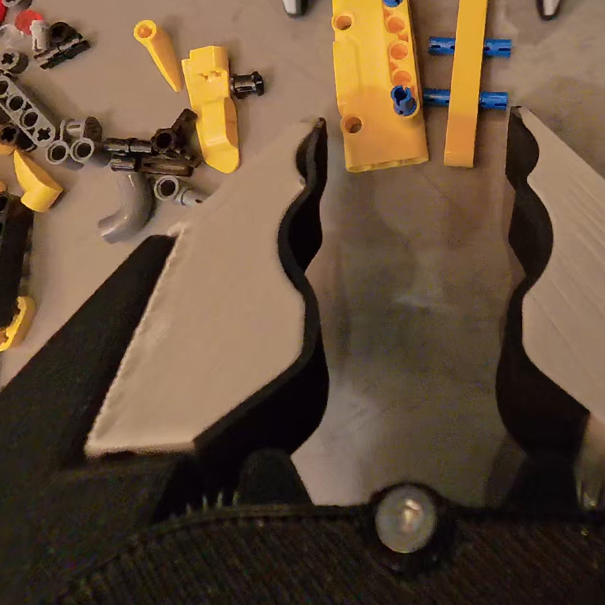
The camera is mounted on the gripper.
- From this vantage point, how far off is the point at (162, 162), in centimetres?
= 16.7
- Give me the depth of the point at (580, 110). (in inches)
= 5.1
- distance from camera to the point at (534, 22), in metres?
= 0.134
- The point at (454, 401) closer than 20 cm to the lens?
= yes
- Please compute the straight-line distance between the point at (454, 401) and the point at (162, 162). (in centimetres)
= 10.8
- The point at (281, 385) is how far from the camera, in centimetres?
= 7.5
